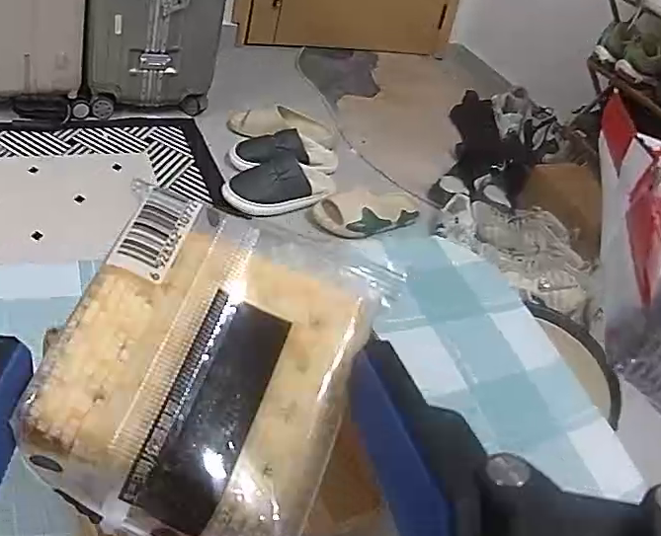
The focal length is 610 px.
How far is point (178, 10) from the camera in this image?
181.5 cm

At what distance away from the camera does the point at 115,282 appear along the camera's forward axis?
109 millimetres

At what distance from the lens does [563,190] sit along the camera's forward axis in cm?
196.1

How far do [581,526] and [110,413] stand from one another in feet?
0.263

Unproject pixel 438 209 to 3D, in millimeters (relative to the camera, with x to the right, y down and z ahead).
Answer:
(372, -191, 2059)

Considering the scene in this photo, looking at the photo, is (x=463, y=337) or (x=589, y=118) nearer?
(x=463, y=337)

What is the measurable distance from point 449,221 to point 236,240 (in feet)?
6.181

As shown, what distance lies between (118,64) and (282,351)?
79.11 inches

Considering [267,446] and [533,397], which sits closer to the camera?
[267,446]

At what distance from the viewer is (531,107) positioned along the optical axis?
2.545 m

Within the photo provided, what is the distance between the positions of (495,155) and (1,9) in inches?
72.40

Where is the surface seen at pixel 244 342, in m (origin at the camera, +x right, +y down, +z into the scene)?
(-0.016, 0.014, 0.113)

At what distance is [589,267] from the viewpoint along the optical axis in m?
1.862

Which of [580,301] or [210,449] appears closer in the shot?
[210,449]

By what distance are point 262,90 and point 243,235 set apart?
8.013 ft

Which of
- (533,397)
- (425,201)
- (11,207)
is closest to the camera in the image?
(533,397)

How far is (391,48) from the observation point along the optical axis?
328.8 cm

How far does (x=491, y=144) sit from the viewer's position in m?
2.338

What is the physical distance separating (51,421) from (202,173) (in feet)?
6.031

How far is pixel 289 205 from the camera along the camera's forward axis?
1.830 m

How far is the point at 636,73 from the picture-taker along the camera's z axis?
190.4 centimetres

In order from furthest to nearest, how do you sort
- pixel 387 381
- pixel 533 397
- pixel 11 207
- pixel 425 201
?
pixel 425 201
pixel 11 207
pixel 533 397
pixel 387 381

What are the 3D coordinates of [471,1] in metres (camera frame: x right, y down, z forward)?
(0.897, -1.520, 3.294)
